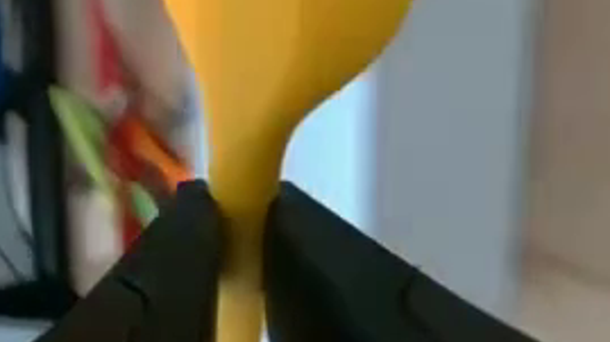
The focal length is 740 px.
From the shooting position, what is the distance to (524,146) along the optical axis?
0.282m

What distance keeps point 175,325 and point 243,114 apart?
0.097 feet

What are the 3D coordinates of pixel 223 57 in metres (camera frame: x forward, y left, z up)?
(0.082, 0.009, 0.013)

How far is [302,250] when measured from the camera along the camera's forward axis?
0.084 m

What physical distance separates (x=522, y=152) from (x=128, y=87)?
1.071 ft

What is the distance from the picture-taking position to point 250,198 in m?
0.094

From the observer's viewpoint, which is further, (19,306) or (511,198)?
(19,306)

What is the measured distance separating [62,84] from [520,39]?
47.1cm

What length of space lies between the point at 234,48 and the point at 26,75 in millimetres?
586

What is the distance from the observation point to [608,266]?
0.881 feet

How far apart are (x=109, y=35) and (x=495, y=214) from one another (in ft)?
1.143

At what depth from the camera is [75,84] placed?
0.608 meters

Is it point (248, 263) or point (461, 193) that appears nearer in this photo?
point (248, 263)

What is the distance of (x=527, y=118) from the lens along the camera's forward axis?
278mm

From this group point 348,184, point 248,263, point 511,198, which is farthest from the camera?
point 348,184

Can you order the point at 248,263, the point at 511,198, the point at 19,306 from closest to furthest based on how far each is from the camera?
the point at 248,263
the point at 511,198
the point at 19,306

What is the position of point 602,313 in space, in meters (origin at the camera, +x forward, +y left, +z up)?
(0.274, -0.096, -0.046)

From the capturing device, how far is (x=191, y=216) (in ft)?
0.298

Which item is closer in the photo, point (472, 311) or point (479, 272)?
point (472, 311)

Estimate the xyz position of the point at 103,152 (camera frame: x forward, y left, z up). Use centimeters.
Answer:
(51.1, 14.4, 1.2)

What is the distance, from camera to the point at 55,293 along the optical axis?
68.8 centimetres

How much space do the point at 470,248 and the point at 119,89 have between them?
0.317 meters

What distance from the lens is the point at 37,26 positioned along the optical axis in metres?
0.605
